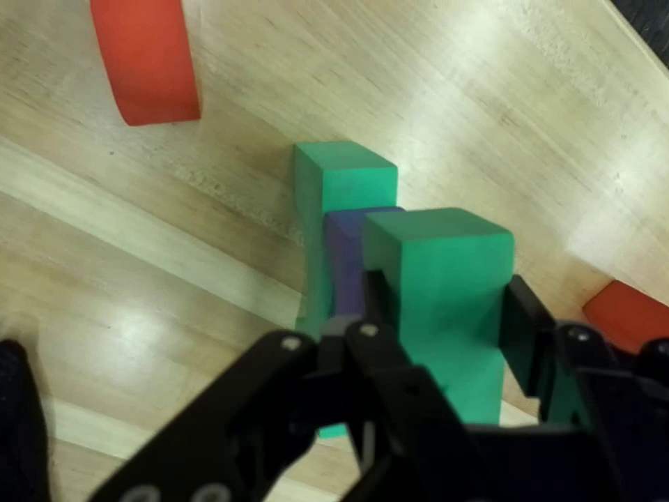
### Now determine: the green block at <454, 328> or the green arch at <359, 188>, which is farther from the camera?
Farther: the green arch

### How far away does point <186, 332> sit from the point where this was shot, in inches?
It's 12.9 in away.

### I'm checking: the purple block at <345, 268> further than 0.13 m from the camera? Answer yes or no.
Yes

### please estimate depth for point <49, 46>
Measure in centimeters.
25.6 cm, roughly.

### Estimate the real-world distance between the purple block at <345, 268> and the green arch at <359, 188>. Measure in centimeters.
Just about 4.9 cm.

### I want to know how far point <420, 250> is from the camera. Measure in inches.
5.7 in or so.

